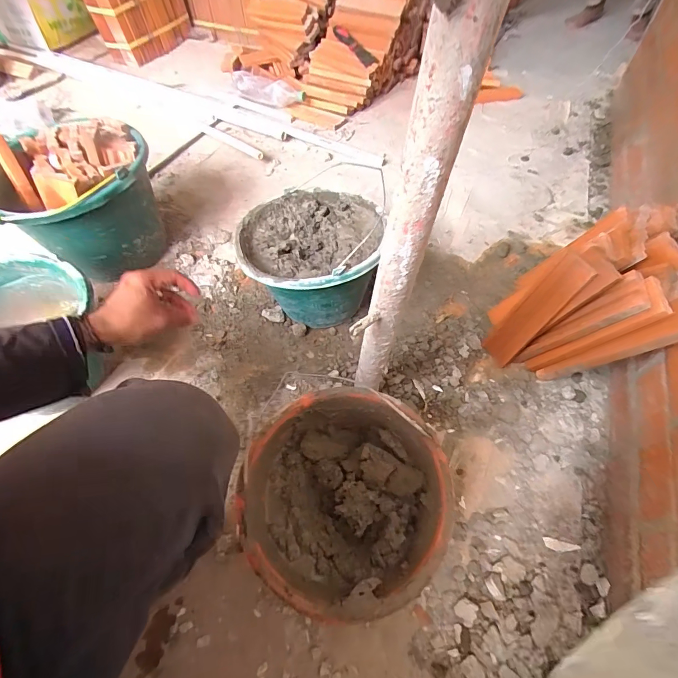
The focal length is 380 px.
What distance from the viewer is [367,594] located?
15.25 inches

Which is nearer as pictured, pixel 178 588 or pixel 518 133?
pixel 178 588

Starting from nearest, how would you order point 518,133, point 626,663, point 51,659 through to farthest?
point 626,663 < point 51,659 < point 518,133

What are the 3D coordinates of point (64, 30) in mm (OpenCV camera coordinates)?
(-1092, -1228, 1503)

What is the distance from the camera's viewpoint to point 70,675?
255 millimetres

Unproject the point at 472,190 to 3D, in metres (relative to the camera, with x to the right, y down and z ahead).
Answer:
(0.360, -0.401, 1.020)

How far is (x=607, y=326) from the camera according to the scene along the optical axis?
571 mm

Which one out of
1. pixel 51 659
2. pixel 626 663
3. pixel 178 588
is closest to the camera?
pixel 626 663

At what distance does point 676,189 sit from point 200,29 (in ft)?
5.957

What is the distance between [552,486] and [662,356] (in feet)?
0.837

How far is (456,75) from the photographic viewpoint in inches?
9.22

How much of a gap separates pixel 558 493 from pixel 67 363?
68.8 cm

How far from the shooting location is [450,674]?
45.6cm

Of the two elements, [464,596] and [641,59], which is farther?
[641,59]

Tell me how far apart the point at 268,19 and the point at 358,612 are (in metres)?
1.631

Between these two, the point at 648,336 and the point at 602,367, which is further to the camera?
the point at 602,367

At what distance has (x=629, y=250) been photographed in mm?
575

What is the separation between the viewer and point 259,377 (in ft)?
2.291

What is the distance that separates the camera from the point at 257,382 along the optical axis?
0.691 m

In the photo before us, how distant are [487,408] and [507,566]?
0.782ft

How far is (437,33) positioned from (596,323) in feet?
1.672

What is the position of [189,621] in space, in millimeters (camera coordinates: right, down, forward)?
(-196, 371, 496)

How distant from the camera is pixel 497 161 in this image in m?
1.090
